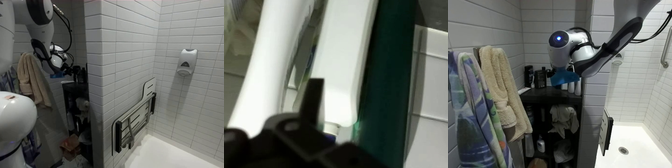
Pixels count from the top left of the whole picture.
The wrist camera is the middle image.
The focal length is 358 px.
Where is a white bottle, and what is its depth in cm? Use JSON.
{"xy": [346, 36], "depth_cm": 31.0}
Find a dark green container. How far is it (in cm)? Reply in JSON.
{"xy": [390, 75], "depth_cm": 32.3}
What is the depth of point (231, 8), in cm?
25.2
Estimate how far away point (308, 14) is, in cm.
28.5
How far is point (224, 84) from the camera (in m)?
0.367
